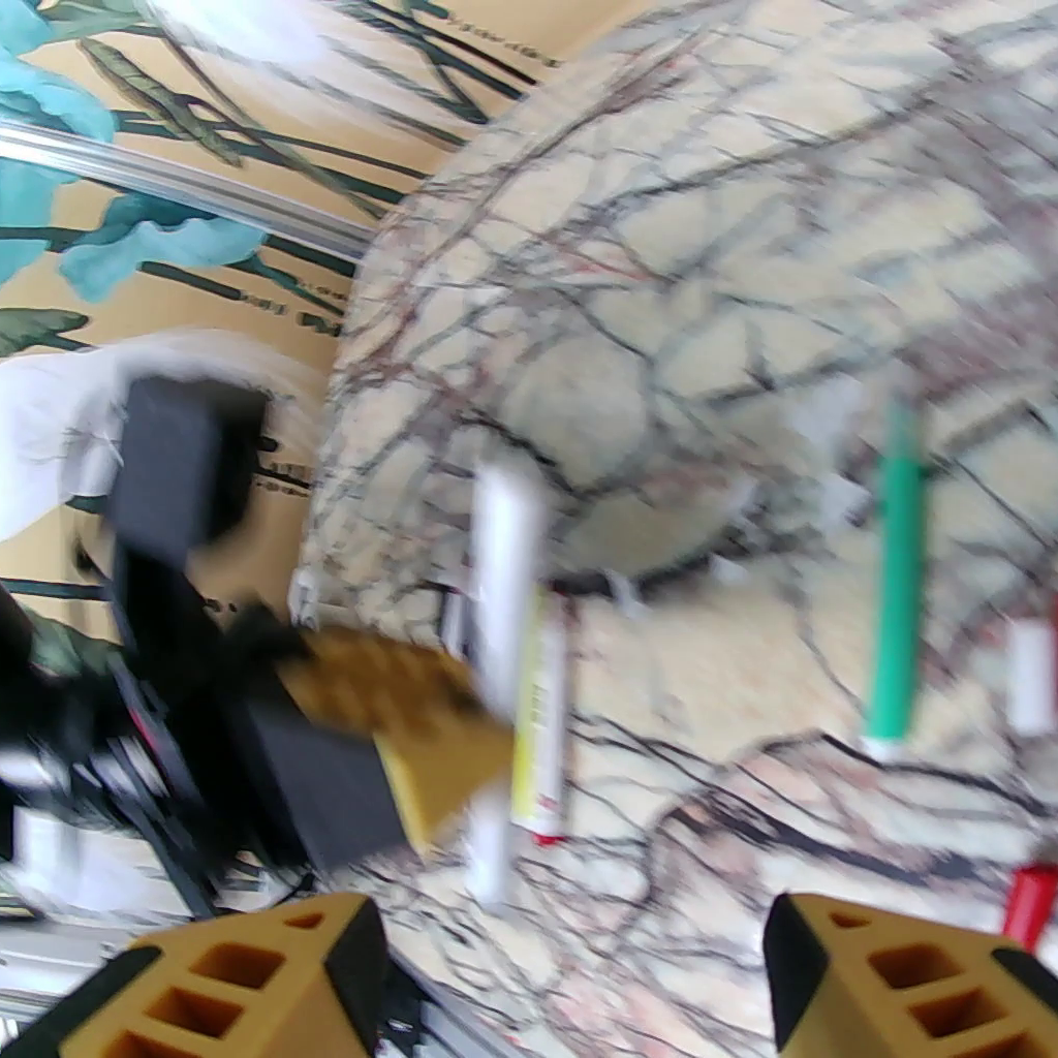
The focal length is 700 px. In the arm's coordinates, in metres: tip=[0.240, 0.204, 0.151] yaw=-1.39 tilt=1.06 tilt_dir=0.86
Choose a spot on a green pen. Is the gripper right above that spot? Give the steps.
Green pen: pixel (887, 718)
Spot straight below the gripper: (950, 772)
Error right in the image ≈ -0.018 m
Error up in the image ≈ 0.020 m
Image right, in the arm's axes = (cos(yaw), sin(yaw)) = (cos(-1.39), sin(-1.39)) = (0.180, -0.984)
Image up, in the arm's axes = (-sin(yaw), cos(yaw)) = (0.984, 0.180)
Move = error right × image right + error up × image up = -0.018 × (0.180, -0.984) + 0.020 × (0.984, 0.180) = (0.016, 0.021) m
Goal = tip + move = (0.240, 0.204) + (0.016, 0.021) = (0.256, 0.225) m
Length of the move = √(0.016² + 0.021²) = 0.026 m
Lined up (within 0.02 m)? 0.026 ≥ 0.02, so no
